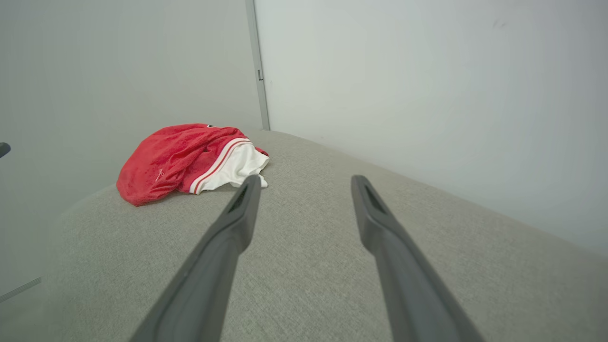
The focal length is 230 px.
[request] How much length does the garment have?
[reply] 9.8 inches
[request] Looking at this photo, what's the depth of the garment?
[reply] 15.8 inches
